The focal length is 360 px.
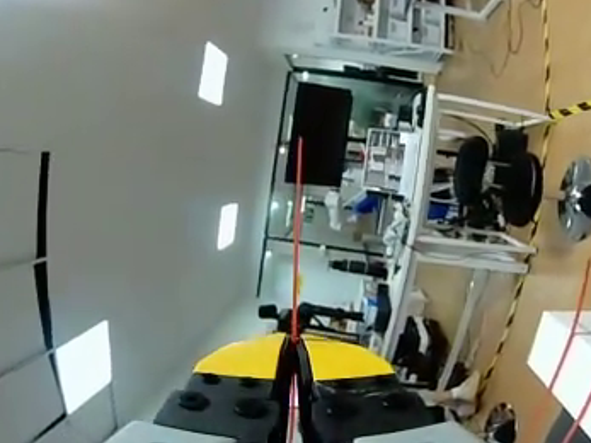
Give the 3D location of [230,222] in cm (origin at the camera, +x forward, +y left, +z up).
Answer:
(489.1, 88.7, -1.8)

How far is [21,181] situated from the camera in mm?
1430

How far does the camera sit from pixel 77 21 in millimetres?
1503

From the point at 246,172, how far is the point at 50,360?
381.6cm

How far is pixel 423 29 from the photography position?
3773 millimetres

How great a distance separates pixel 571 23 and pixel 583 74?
0.322 m

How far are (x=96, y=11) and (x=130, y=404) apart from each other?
3.265 metres

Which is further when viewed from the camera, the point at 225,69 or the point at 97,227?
the point at 225,69

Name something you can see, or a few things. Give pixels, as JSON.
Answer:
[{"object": "thin red tape strand", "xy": [297, 235]}]

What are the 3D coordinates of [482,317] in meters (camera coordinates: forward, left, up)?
(2.208, -1.295, -0.702)

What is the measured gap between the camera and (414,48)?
12.729 ft

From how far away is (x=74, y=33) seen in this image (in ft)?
4.952

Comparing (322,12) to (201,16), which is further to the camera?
(322,12)

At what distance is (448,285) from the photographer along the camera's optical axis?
3.184 meters

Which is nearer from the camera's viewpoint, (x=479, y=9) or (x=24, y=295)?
(x=24, y=295)

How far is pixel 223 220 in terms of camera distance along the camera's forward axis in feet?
15.143

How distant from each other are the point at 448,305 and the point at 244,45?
3.752m

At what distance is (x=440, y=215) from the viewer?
3.172 metres
